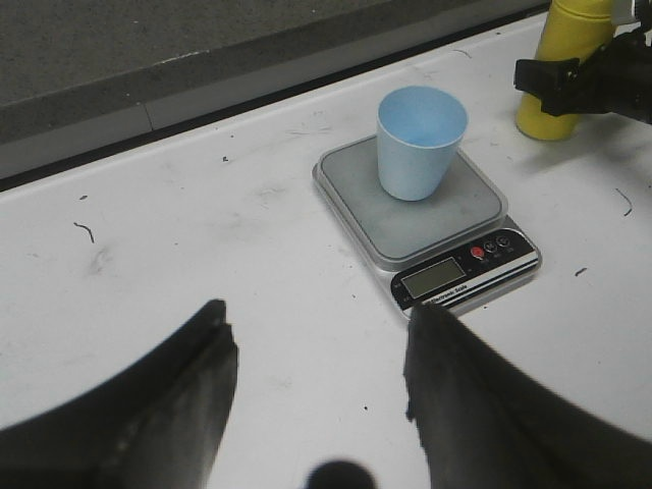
(1) An instruction says 'move ___ from the bottle at (578,25) to reach the cup' in the camera's view. Which word would make it wrong, left or right?
Solution: right
(2) A point one quarter of the way from the cup toward the bottle at (578,25) lies on which side of the cup, right or left?
Solution: right
